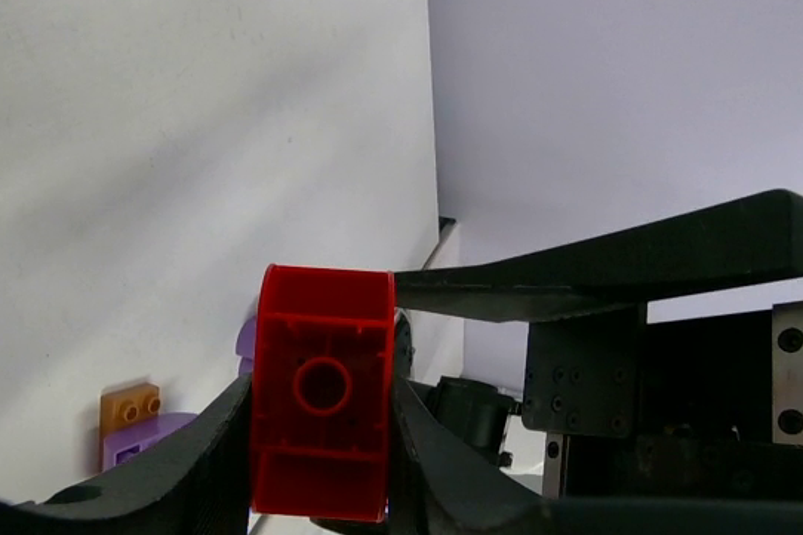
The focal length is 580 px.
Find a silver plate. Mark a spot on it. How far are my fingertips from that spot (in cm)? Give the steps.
Where the fingertips would meet: pixel (321, 382), depth ≈ 14.9 cm
Silver plate: pixel (794, 383), depth ≈ 14.3 cm
Ahead = object depth - fingertip depth = 14.3 - 14.9 = -0.6 cm
Right of the fingertips ≈ 11.8 cm
Down from the fingertips ≈ 0.0 cm
Straight-line distance = √(ahead² + right² + down²) = √((-0.6)² + 11.8² + 0.0²) = 11.8 cm
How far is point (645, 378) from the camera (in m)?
0.18
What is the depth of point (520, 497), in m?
0.07
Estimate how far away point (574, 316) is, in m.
0.18
